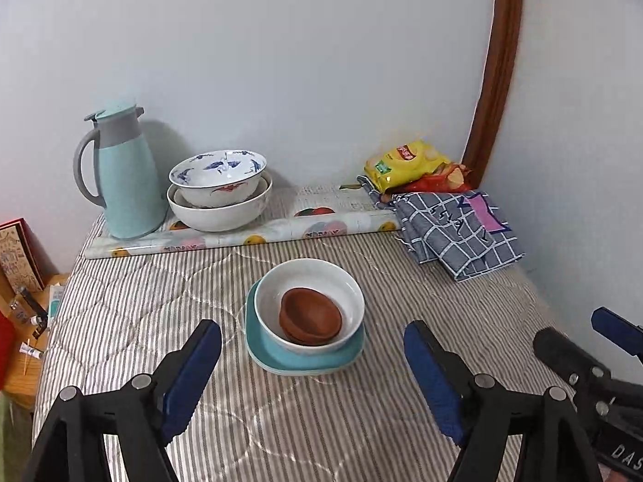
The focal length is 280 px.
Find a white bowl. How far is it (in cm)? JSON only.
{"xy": [328, 279], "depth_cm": 34.5}
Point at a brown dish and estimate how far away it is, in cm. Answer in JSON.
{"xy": [310, 318], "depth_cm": 31.4}
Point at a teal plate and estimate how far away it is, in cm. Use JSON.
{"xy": [265, 351], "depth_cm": 31.4}
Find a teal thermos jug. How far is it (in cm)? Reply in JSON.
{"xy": [132, 200], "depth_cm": 41.7}
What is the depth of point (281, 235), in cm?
47.5
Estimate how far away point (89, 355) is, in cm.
28.0
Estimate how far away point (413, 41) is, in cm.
47.5
